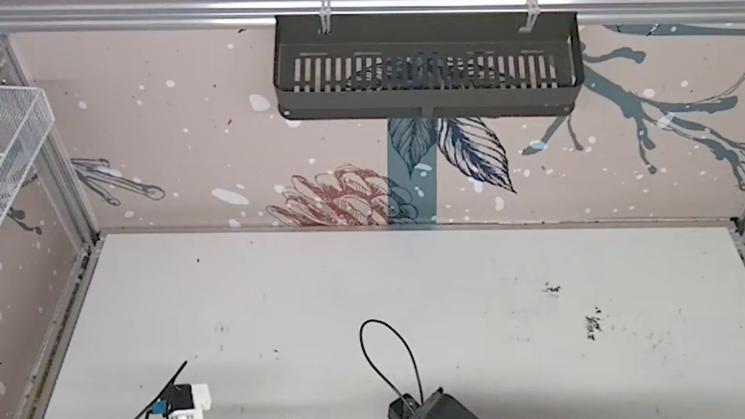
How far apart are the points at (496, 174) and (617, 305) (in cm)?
30.7
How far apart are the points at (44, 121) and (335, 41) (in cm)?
41.2
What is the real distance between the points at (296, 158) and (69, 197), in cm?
40.5
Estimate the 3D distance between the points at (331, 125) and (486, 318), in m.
0.406
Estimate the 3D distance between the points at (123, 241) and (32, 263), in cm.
16.2
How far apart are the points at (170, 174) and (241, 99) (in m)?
0.212
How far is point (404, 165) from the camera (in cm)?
121.2
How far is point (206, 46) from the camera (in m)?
1.035
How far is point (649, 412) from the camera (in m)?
1.007
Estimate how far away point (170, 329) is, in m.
1.112
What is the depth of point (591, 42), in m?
1.028
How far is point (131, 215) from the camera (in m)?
1.286
